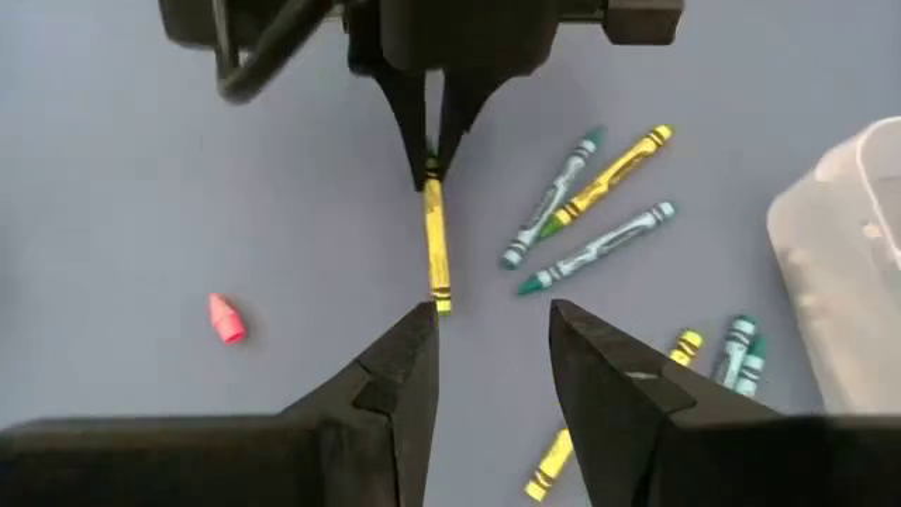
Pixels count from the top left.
<question>Camera directions only: what left/right, up/down and forward/back move takes the blue-green crayon at <577, 161> to the yellow crayon at <658, 135>?</question>
<answer>Right by 4.2 cm / up by 1.3 cm / back by 0.1 cm</answer>
<question>is the robot's gripper to the right of the teal crayon at <742, 330>?</question>
<answer>No</answer>
<question>Looking from the blue-green crayon at <577, 161> in the image, is the teal crayon at <742, 330> up or down?</question>
<answer>Down</answer>
